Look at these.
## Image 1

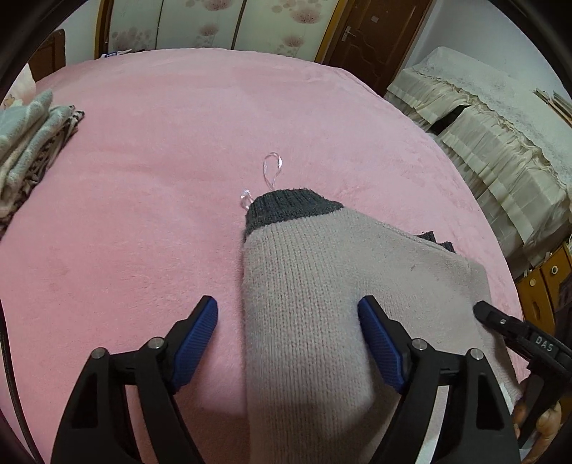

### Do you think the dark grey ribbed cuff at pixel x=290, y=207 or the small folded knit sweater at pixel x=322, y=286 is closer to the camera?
The small folded knit sweater

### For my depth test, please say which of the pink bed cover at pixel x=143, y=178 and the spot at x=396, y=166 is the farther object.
The spot at x=396, y=166

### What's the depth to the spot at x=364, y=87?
73.2 centimeters

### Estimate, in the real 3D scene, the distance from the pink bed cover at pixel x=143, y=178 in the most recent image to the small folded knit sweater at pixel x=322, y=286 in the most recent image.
18.5 centimeters

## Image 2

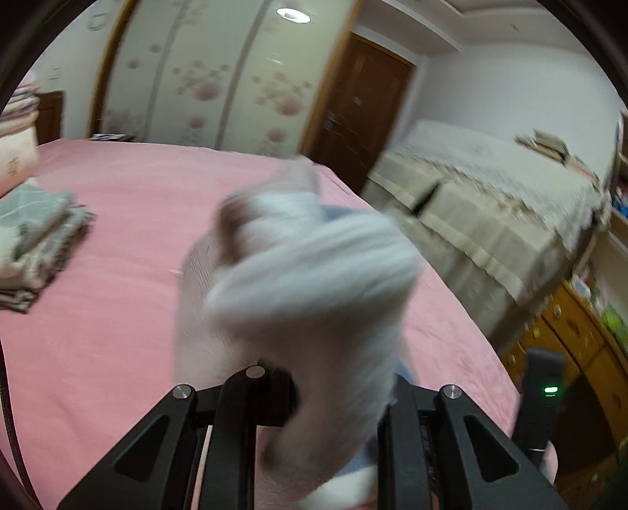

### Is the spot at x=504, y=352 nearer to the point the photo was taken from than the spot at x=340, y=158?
Yes

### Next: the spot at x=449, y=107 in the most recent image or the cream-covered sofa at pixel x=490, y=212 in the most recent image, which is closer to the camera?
The cream-covered sofa at pixel x=490, y=212 in the most recent image

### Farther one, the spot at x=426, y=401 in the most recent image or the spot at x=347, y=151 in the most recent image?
The spot at x=347, y=151 in the most recent image

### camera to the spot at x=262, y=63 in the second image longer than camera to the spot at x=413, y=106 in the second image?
No

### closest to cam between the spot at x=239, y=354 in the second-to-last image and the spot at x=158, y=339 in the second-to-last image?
The spot at x=158, y=339 in the second-to-last image

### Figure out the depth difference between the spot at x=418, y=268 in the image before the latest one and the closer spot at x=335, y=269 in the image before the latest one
3.5 centimeters

